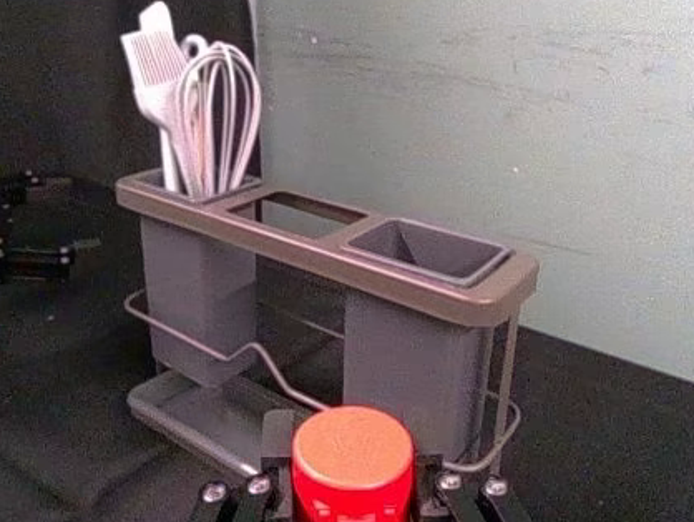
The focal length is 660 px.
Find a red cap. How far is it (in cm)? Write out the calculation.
Location: (354, 453)
Opposite edges: (293, 483), (412, 483)
Size in pixels = 412 - 293 = 119 px
True size ≈ 2.5 cm
Depth = focal length × true size / size in pixels = 660 × 2.5 / 119 = 13.9 cm
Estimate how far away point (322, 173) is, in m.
1.022
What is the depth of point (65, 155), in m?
0.957
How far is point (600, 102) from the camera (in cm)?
74.1
